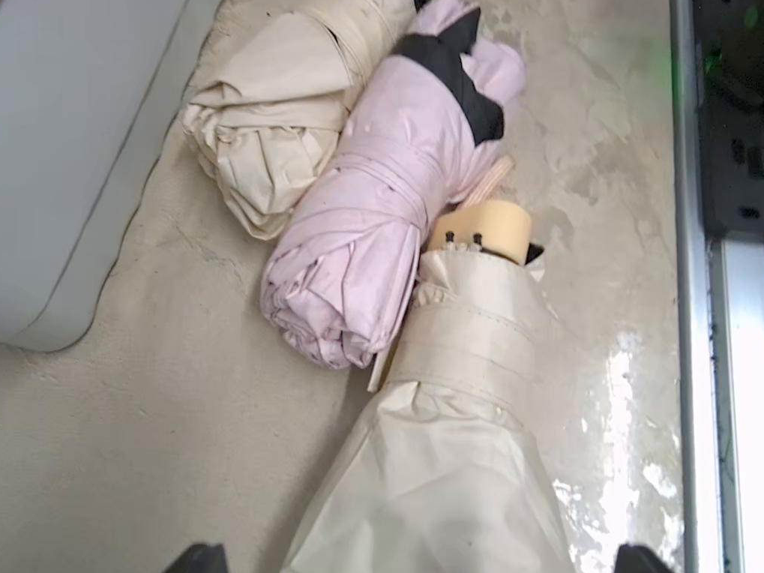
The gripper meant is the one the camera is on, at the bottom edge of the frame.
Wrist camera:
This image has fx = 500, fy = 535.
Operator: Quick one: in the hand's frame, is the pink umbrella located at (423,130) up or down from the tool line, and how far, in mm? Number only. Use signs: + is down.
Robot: -45
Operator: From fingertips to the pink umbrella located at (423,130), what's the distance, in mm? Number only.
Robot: 167
